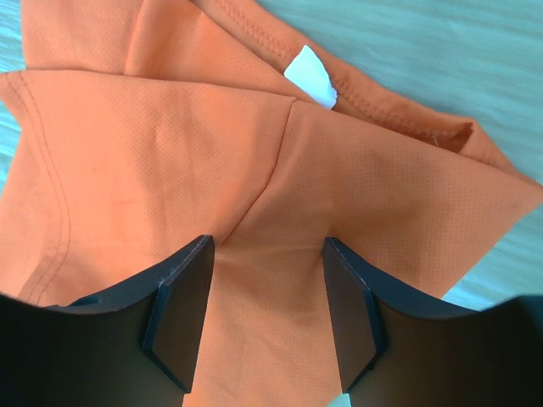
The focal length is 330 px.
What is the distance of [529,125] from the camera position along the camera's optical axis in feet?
0.415

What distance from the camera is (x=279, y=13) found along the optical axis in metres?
0.146

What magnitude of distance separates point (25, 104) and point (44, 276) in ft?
0.303

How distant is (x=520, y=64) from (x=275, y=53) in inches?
3.78

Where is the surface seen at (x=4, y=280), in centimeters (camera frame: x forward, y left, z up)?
(19.5, 15.9, -4.6)

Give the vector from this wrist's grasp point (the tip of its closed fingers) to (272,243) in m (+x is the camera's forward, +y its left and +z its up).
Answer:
(0.001, -0.003, 0.000)

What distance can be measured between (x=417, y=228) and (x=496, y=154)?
40 millimetres

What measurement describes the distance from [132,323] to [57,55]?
0.157 metres

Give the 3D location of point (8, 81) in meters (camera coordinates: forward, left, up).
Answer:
(0.167, 0.134, 0.062)

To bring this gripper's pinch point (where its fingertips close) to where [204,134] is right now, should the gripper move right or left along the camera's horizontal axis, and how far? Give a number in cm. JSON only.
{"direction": "left", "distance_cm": 2.8}

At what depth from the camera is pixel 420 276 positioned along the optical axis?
13.5 centimetres

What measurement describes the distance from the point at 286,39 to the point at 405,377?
13.3cm

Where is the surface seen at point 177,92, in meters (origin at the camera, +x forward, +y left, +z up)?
(0.146, 0.042, 0.049)

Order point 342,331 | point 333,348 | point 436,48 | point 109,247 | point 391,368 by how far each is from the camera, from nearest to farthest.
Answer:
point 391,368 → point 342,331 → point 436,48 → point 333,348 → point 109,247

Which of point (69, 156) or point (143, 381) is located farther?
point (69, 156)

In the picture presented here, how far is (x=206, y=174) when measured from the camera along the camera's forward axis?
0.493 ft

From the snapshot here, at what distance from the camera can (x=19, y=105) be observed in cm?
16.9

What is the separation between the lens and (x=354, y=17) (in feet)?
0.452

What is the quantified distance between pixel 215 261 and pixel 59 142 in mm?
102

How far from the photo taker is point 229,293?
0.515ft

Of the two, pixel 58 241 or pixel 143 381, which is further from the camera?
pixel 58 241

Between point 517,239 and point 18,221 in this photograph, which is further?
point 18,221

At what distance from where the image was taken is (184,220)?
15.6 centimetres

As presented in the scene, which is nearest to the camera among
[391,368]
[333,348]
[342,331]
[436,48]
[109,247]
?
[391,368]

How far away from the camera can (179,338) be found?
96 mm

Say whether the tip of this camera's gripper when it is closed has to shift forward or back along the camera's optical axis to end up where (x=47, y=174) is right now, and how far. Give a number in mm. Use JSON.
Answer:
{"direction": "forward", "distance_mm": 28}

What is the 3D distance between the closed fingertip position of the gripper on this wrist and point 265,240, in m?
0.001
